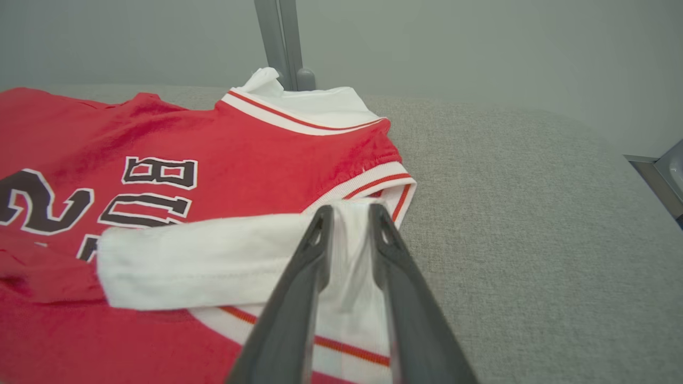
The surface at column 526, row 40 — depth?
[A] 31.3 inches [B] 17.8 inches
B
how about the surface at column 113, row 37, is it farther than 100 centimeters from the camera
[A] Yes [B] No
B
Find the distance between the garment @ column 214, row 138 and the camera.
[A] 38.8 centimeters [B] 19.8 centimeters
B
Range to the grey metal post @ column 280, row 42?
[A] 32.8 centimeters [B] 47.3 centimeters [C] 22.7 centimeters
B
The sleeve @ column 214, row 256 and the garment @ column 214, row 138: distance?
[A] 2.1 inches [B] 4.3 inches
B
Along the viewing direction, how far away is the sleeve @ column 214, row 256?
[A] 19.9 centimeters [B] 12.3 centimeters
B
